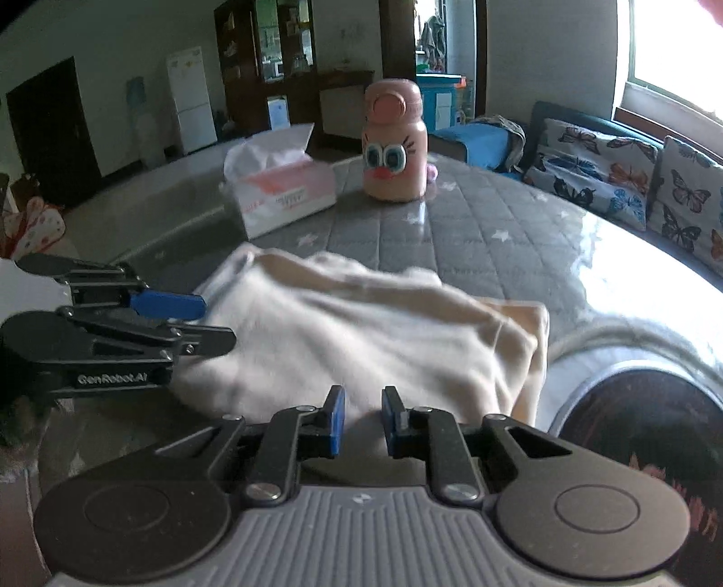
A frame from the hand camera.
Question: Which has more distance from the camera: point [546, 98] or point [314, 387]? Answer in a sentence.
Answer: Seen from the camera, of point [314, 387] and point [546, 98] the further one is point [546, 98].

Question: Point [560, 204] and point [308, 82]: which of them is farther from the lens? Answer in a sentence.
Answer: Between point [560, 204] and point [308, 82], the object deeper in the scene is point [308, 82].

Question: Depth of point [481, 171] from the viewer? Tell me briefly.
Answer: Point [481, 171] lies at roughly 49.6 cm from the camera.

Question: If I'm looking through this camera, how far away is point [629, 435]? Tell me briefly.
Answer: The camera is separated from point [629, 435] by 16.4 cm.

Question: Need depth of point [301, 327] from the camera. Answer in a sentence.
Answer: The distance between the camera and point [301, 327] comes out to 21.8 cm.

